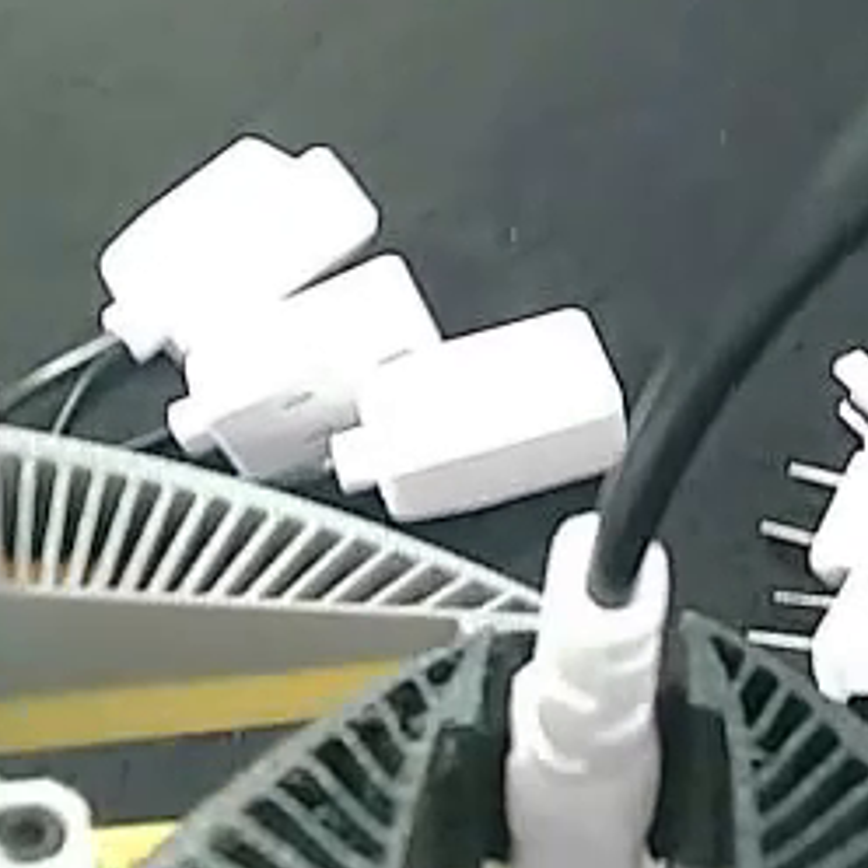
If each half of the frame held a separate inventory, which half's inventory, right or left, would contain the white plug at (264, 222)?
Left.
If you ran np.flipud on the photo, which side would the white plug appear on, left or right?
Left.
